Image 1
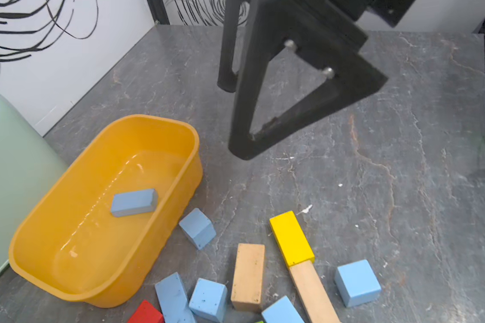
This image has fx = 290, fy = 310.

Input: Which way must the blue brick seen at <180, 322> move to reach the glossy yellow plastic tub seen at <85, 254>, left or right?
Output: Left.
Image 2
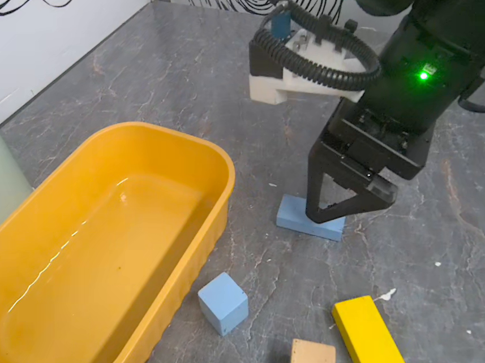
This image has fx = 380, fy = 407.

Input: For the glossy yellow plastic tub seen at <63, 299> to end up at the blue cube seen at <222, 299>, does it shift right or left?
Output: Right.
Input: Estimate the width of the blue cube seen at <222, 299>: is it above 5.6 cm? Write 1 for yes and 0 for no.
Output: 0
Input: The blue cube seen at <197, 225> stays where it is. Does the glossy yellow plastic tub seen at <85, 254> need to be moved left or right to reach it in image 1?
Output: Right.
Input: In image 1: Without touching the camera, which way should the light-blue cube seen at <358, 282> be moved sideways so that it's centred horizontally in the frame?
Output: Left.
